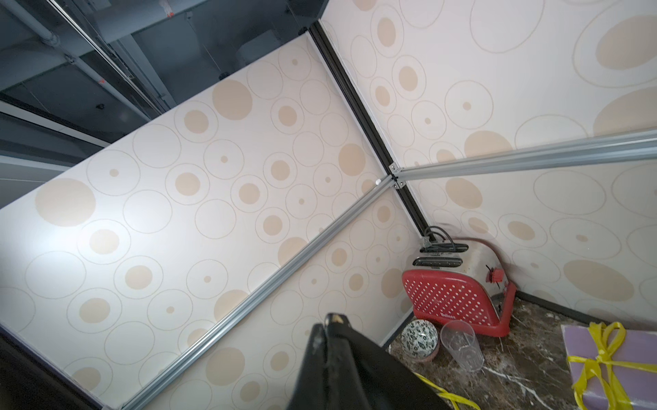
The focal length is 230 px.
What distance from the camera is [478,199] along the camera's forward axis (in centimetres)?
63.0

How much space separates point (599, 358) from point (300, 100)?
0.858 meters

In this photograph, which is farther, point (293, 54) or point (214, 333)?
point (293, 54)

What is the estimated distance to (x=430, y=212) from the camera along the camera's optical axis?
831 millimetres

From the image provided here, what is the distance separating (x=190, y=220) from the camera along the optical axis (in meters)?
0.620

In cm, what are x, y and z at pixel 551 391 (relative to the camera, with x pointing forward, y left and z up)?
(48.2, -47.2, -37.1)

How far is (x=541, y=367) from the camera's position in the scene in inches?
20.47

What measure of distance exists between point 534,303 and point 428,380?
0.359m

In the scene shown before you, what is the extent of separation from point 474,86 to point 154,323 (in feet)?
3.018

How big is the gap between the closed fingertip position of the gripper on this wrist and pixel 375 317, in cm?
84.7

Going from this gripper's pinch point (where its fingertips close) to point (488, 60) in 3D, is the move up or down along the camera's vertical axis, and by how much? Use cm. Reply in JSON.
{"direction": "up", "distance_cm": 29.4}

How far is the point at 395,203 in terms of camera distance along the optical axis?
862mm

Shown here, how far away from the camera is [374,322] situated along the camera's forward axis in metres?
0.847

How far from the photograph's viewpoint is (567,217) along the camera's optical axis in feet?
1.569

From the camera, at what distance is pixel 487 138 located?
50.9 centimetres

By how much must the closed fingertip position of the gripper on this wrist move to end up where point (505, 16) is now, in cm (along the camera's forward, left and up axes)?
(27.2, -28.5, 32.9)

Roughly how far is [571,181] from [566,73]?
195 millimetres

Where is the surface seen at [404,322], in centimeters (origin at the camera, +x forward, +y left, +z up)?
(87.4, -29.6, -42.2)

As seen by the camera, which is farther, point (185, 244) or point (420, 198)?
point (420, 198)

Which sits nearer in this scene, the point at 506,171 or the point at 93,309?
the point at 506,171

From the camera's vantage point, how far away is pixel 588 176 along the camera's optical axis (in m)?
0.410

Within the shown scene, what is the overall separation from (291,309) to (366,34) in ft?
2.517

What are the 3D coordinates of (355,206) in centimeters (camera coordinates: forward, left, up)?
(78.7, -9.9, -1.0)

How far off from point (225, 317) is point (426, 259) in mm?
622

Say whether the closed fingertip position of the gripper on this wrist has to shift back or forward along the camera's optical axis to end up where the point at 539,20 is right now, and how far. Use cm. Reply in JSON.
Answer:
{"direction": "forward", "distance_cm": 24.6}
